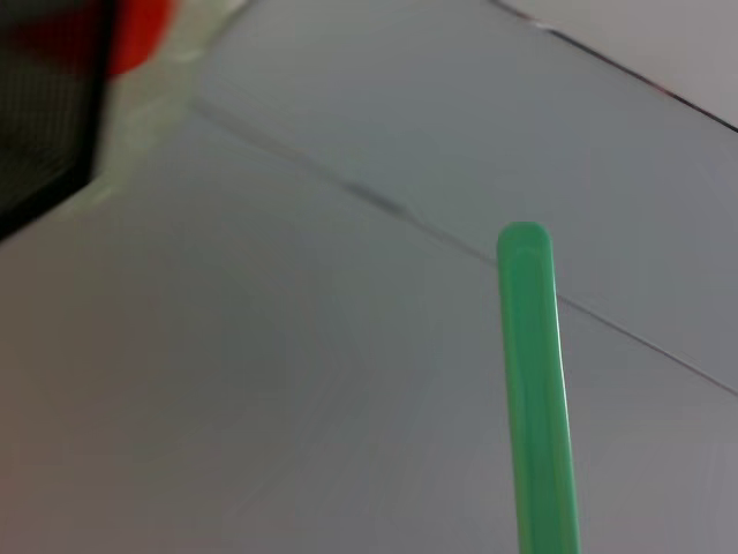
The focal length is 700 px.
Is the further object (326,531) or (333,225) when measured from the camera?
(333,225)

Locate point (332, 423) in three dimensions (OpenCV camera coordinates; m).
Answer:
(-0.025, 0.084, 0.405)

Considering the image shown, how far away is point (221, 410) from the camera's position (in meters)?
0.39

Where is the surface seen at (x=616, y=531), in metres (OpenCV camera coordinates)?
(0.145, 0.153, 0.426)

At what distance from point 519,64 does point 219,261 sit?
455 millimetres

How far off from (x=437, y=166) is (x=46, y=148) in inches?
16.08

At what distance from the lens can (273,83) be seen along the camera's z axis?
59.0 centimetres

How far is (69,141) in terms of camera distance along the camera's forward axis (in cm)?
22.4

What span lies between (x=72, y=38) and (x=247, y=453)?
0.24 m

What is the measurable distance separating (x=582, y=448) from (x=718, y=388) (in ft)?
0.49

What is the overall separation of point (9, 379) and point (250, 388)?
0.12m

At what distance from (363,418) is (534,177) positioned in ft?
1.04

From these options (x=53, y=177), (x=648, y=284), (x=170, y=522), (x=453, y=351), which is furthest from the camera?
(x=648, y=284)

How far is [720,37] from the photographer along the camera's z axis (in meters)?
0.79

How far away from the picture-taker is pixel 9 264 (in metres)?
0.40

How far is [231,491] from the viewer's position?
1.188ft

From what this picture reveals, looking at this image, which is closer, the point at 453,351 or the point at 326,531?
the point at 326,531

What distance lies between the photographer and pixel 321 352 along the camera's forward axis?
43.3 centimetres

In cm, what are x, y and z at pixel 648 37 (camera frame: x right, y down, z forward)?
(31.2, -27.7, 81.0)

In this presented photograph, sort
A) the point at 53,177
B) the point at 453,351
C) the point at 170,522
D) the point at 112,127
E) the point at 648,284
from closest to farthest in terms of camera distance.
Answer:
the point at 53,177, the point at 170,522, the point at 112,127, the point at 453,351, the point at 648,284

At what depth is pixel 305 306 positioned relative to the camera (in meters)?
0.45

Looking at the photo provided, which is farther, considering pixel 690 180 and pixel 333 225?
pixel 690 180

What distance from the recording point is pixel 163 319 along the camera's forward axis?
41.1cm
